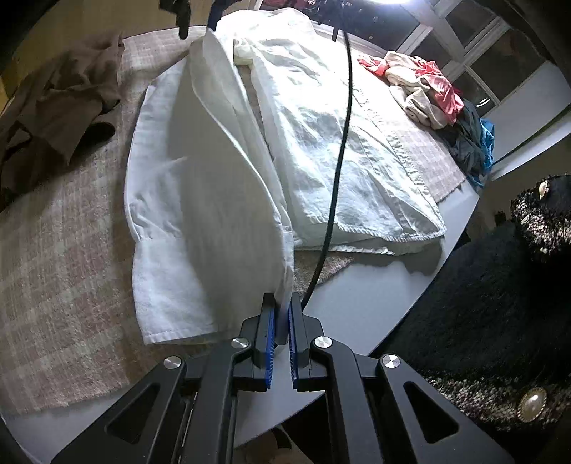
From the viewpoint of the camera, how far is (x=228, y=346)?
69mm

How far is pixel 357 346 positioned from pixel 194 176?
0.205m

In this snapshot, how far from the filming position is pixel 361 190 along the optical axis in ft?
0.689

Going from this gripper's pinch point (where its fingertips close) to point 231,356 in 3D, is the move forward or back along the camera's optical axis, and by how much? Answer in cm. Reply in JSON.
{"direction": "back", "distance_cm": 6.6}

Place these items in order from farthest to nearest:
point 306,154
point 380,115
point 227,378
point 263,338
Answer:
1. point 380,115
2. point 306,154
3. point 263,338
4. point 227,378

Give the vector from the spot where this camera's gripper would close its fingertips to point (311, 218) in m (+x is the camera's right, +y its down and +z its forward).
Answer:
(0.024, -0.052, 0.049)

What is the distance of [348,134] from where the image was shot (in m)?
0.227

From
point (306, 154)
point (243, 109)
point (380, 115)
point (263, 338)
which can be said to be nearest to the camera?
point (263, 338)

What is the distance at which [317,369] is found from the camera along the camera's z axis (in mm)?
64

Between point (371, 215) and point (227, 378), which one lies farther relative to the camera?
point (371, 215)

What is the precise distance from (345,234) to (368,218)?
0.034 metres

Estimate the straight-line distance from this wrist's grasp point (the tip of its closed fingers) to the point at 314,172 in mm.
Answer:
115

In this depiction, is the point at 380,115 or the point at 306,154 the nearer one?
the point at 306,154

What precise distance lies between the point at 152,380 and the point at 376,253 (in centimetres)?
21.6

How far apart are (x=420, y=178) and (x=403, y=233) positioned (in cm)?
11.7

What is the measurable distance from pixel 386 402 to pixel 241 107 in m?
0.180

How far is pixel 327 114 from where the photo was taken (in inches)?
8.59

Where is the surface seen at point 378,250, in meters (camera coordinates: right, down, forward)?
(0.100, 0.011, 0.214)

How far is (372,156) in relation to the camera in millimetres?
229

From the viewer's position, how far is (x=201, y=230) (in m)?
0.144

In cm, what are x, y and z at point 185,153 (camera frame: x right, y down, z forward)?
(-7.6, -6.7, 15.1)

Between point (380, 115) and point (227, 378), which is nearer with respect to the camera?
point (227, 378)

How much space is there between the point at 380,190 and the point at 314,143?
88 millimetres

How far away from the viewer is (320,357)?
6.7cm

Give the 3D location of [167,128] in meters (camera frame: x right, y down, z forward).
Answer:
(-0.102, -0.098, 0.157)

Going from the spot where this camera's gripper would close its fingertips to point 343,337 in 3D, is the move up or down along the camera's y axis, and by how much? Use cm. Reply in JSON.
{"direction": "down", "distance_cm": 5.5}

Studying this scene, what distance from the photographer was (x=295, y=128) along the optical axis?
0.195 meters
